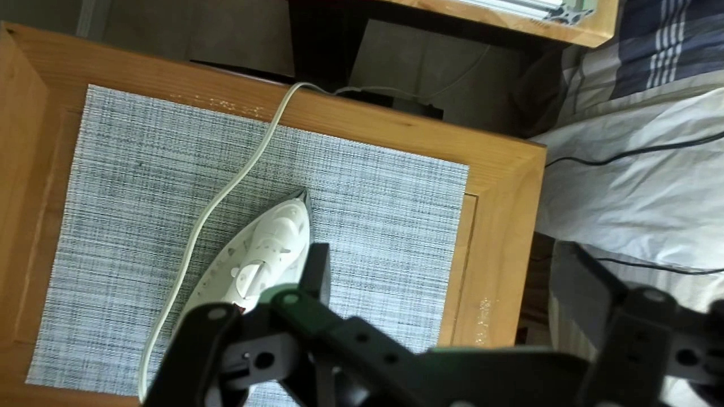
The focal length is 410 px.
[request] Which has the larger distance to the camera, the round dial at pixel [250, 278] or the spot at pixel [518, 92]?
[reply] the spot at pixel [518, 92]
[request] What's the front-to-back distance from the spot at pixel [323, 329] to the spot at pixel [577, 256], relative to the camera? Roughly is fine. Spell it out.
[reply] five centimetres
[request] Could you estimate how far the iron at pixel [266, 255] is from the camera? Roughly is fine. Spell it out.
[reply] thirty-nine centimetres
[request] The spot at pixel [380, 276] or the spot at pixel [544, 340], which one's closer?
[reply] the spot at pixel [380, 276]
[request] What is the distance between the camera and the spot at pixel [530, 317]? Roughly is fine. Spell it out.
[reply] ninety-two centimetres
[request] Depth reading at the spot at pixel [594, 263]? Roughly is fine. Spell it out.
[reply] fourteen centimetres
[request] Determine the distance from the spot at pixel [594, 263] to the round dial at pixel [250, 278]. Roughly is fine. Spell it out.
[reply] twenty-nine centimetres
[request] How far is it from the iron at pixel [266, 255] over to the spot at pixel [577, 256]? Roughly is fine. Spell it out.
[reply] thirty centimetres
